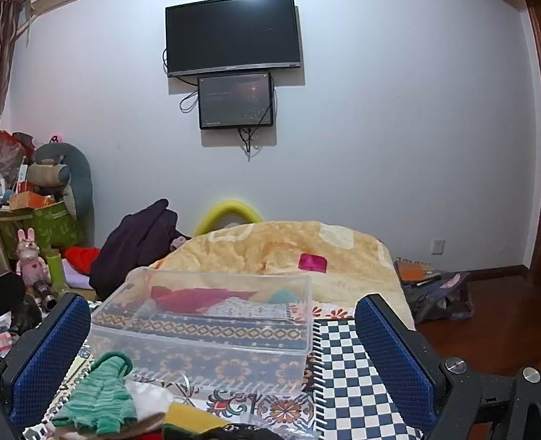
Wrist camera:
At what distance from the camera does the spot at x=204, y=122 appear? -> Looks like 159.7 cm.
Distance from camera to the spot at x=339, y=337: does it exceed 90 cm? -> No
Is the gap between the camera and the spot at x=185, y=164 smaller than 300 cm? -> Yes
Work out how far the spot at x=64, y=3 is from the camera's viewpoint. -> Maybe 145.8 cm.
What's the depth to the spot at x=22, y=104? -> The depth is 164.1 cm.
